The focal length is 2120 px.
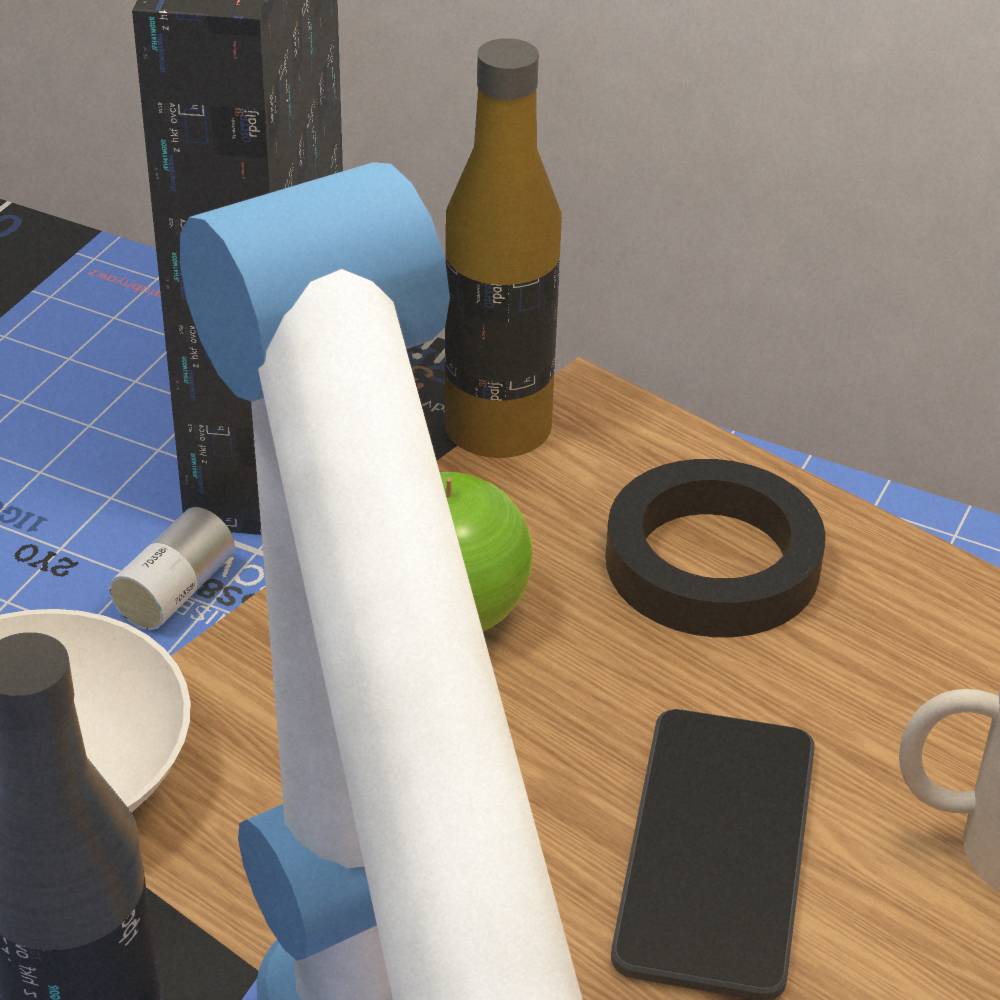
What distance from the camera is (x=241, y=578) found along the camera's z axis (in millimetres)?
1083

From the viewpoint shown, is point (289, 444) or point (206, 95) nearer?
point (289, 444)

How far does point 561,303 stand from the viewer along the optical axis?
5.289 ft

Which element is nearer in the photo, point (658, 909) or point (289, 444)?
point (289, 444)

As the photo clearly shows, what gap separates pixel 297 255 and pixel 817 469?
601mm

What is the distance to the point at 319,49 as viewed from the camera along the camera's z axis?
1074 millimetres

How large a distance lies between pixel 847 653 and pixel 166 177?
40.3 cm

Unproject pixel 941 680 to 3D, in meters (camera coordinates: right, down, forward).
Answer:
(0.216, 0.088, 1.038)

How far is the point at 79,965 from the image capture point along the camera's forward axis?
2.532ft

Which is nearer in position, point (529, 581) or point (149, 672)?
point (149, 672)

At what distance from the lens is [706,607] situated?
1.04 m

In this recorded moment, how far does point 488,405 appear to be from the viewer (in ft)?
3.73

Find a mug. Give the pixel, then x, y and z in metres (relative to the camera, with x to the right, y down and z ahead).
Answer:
[962, 802], at (0.205, 0.134, 0.940)

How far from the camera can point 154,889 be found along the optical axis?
3.052 ft

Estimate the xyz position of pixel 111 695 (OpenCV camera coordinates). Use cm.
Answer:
(-18.4, 9.2, 100.2)

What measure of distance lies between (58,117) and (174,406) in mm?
760

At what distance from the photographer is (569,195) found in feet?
5.08

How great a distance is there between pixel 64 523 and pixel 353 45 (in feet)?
1.89
